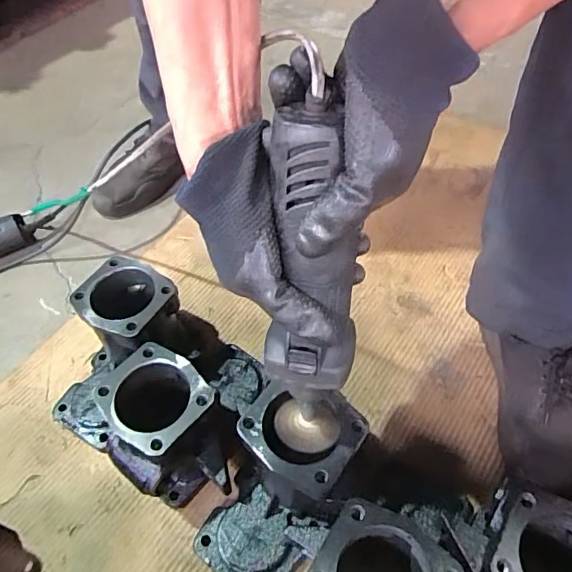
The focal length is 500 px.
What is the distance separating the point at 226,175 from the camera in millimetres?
292

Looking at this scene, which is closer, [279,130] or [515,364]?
[279,130]

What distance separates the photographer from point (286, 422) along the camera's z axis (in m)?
0.45

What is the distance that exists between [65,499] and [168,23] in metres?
0.49

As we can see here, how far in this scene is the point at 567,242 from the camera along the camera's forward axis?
1.382ft

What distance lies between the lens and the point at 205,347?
0.63m

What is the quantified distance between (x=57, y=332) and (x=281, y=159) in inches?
20.27

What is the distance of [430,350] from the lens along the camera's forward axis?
2.071 ft

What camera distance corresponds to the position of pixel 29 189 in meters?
0.86

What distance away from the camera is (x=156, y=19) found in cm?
27.5

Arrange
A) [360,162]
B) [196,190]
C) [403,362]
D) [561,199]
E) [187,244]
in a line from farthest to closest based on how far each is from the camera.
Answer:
[187,244] > [403,362] > [561,199] > [196,190] > [360,162]

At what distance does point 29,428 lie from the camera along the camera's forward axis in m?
0.59

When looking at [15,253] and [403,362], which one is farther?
[15,253]

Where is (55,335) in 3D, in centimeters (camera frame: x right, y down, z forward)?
(-31.2, 6.6, 66.8)

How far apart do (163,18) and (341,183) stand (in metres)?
0.13

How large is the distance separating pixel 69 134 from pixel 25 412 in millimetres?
579

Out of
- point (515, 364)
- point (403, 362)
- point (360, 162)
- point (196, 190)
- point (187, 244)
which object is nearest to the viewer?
point (360, 162)

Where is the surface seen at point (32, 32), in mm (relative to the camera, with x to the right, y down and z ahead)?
(-610, -612, 1190)

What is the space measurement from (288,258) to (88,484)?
40.0cm

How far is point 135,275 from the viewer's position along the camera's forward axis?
1.873ft

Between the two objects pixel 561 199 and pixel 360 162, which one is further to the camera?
pixel 561 199

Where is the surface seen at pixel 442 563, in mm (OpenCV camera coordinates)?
(118, 209, 378)

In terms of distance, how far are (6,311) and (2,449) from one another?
20.7 centimetres
